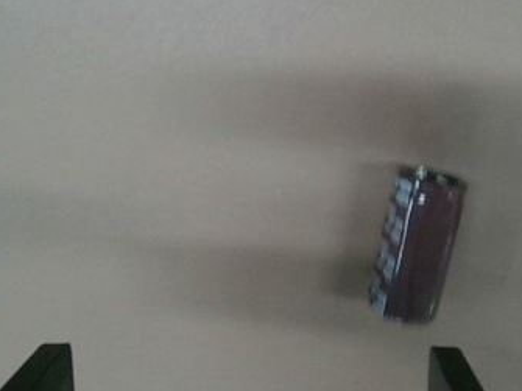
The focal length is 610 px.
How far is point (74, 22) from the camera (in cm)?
26.5
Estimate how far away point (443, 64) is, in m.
0.259
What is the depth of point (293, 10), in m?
0.258
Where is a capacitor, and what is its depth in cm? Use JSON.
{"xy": [416, 243], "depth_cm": 24.7}
